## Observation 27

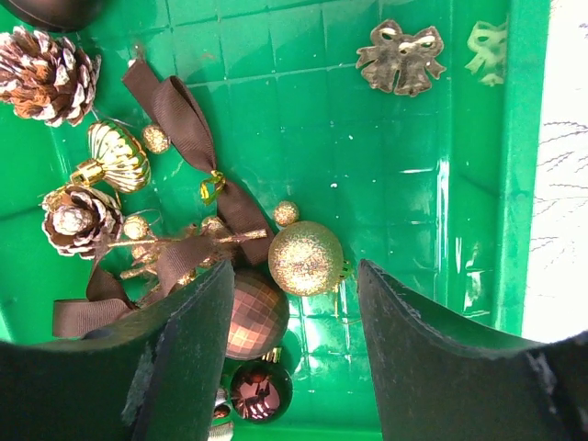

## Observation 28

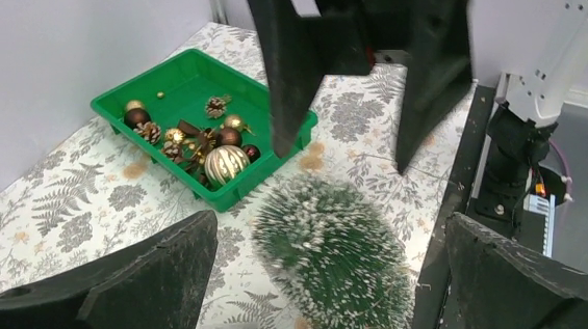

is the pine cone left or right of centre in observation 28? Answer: left
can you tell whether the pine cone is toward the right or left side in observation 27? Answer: left
